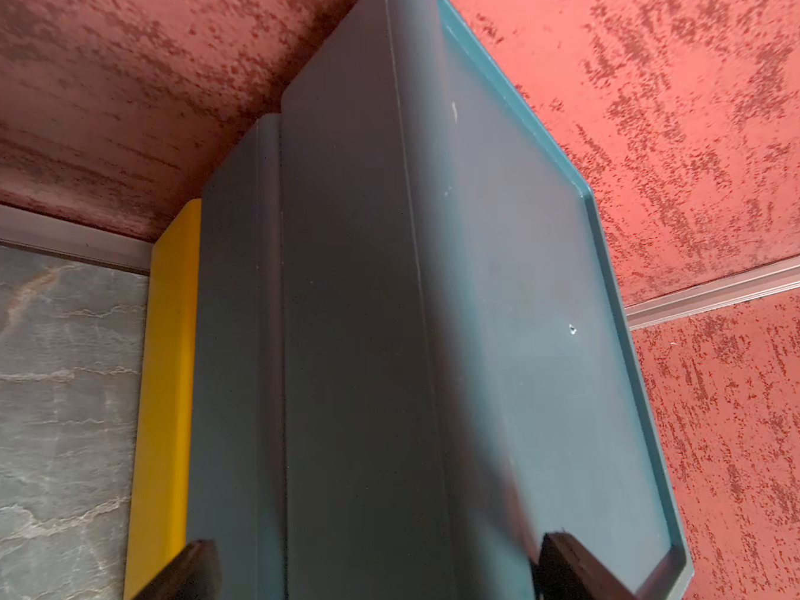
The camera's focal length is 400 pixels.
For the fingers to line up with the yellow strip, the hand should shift 10 centimetres to the left.
